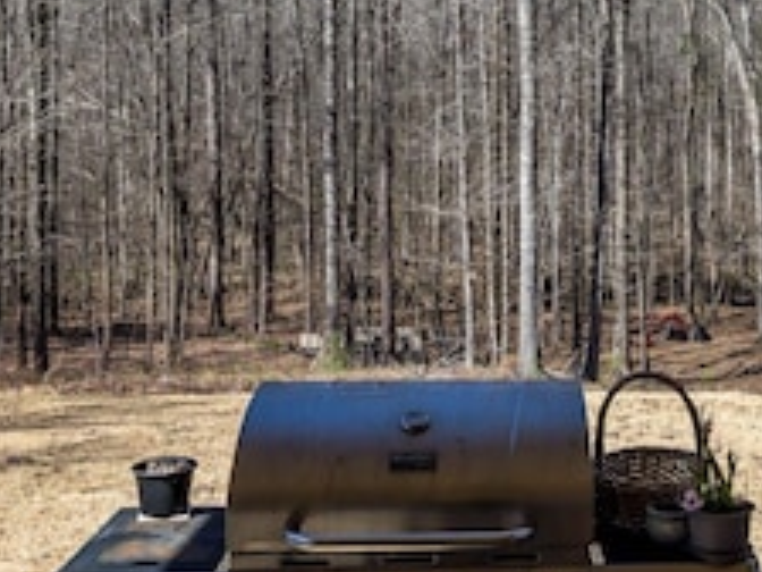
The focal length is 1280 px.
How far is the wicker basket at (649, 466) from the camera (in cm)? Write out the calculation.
Opposite edges: (645, 369), (645, 534)
Physical span ≈ 31.0 cm
Span in pixels = 534 − 369 = 165 px
Depth = focal length × physical span / span in pixels = 1280 × 31.0 / 165 = 240.5 cm
